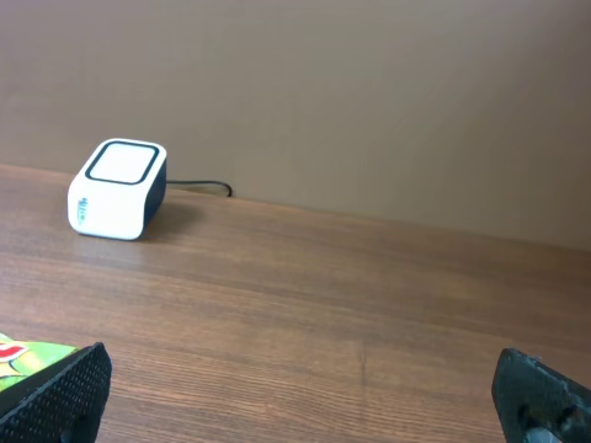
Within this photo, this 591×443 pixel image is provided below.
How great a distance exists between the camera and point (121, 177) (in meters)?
0.48

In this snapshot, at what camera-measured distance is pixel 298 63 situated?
550mm

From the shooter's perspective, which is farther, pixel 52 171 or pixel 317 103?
pixel 52 171

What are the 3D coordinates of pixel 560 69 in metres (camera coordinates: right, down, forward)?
(0.362, -0.207, 0.533)

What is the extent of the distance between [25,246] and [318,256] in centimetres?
33.5

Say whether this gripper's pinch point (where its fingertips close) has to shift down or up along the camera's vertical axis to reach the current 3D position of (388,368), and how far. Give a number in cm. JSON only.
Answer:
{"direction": "down", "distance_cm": 9.5}

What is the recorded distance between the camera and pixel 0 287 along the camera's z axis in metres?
0.38

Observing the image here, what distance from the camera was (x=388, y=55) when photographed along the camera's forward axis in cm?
53.9

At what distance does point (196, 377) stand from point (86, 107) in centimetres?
46.5

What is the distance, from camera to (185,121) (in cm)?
59.4

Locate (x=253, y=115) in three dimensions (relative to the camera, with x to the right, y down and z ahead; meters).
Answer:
(-0.062, -0.156, 0.584)

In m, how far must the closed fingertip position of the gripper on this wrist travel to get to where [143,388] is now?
0.25

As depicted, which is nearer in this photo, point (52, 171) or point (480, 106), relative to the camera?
point (480, 106)

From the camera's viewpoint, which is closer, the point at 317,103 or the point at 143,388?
the point at 143,388

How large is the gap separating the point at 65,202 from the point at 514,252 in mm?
651

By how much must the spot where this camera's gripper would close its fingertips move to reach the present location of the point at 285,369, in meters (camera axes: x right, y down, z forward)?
(-0.010, 0.089, 0.239)

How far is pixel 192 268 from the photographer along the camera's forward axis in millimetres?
448

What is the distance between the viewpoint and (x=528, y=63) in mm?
532

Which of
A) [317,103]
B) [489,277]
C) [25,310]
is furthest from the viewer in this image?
[317,103]

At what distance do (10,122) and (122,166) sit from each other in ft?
0.87

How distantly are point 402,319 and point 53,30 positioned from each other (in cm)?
59.1

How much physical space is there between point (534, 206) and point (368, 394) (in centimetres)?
46.4

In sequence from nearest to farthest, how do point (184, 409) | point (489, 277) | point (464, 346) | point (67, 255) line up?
1. point (184, 409)
2. point (464, 346)
3. point (67, 255)
4. point (489, 277)

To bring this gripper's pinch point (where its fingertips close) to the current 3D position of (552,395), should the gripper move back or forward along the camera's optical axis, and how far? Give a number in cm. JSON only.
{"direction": "back", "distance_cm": 2.2}

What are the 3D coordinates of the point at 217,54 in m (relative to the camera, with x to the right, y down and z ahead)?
(-0.108, -0.231, 0.551)

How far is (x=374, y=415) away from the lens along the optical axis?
11.99 inches

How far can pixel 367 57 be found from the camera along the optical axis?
0.54m
